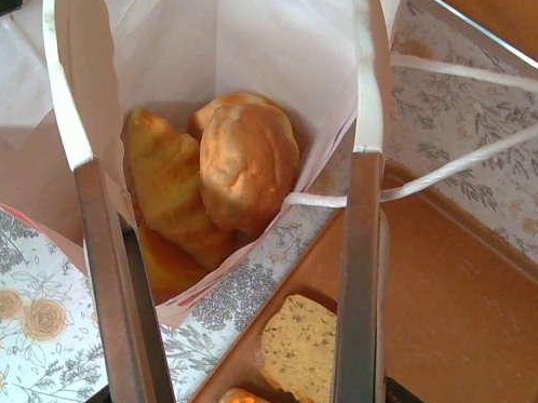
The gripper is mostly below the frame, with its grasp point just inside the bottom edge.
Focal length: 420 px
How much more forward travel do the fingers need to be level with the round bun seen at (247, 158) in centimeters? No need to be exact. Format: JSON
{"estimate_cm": 20}
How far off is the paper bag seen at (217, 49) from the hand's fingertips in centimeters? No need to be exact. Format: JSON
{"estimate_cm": 29}
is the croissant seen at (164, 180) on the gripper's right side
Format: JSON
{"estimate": false}
